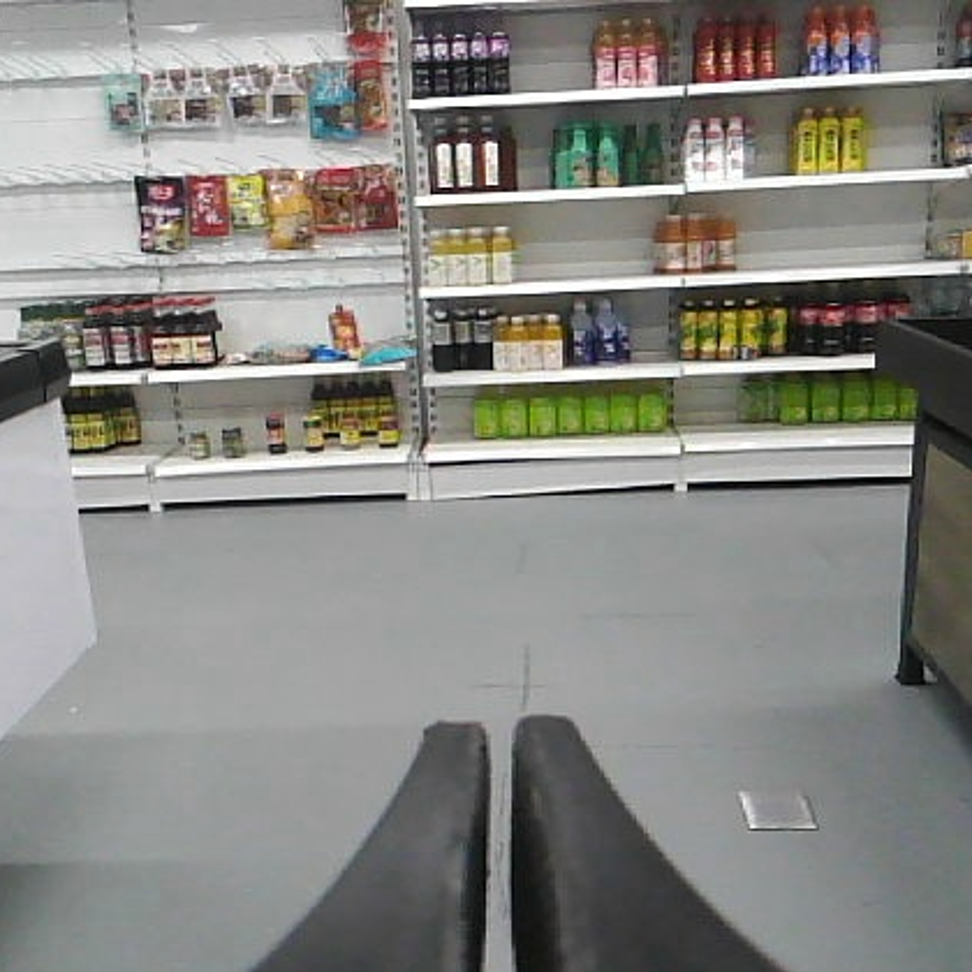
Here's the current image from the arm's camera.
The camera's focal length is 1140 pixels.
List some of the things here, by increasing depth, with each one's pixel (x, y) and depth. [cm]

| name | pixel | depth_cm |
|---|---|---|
| yellow bottle | [829, 126] | 370.6 |
| yellow bottle | [806, 133] | 371.7 |
| yellow bottle | [852, 149] | 372.7 |
| yellow bottle | [501, 246] | 375.4 |
| white store shelf | [637, 371] | 383.9 |
| green jar | [570, 406] | 399.9 |
| black packaged item | [160, 200] | 400.0 |
| green jar | [595, 406] | 400.2 |
| green jar | [623, 408] | 400.3 |
| green jar | [487, 408] | 400.5 |
| green jar | [542, 420] | 401.1 |

